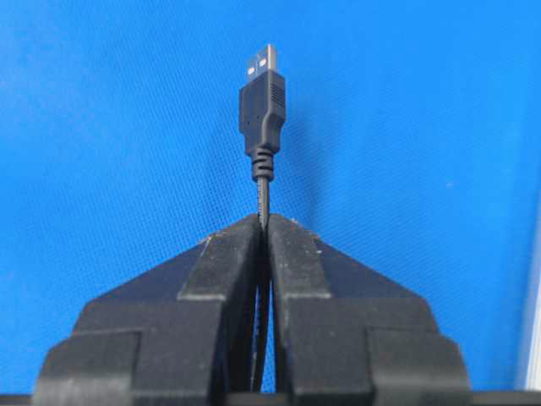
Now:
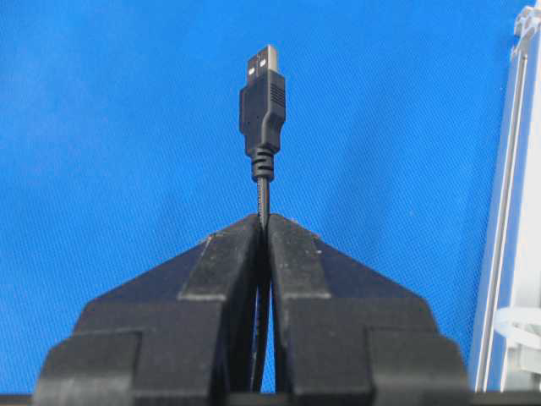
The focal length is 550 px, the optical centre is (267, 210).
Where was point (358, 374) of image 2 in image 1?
on the gripper
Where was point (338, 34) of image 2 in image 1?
out of view
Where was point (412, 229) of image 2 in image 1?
[447, 194]
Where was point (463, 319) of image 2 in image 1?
[512, 304]
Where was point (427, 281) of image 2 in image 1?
[466, 257]
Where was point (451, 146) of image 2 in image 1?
[493, 95]
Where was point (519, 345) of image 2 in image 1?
out of view
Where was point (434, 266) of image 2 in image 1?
[474, 238]
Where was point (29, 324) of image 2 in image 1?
out of view
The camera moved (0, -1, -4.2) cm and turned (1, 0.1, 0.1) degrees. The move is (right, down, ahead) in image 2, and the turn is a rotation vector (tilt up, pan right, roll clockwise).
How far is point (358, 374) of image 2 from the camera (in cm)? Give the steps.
In image 1: it moves with the camera, so can't triangulate
Depth by eye ≈ 6.6 cm
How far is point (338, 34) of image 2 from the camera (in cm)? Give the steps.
In image 1: out of view, so can't triangulate
Depth by eye ≈ 26.5 cm
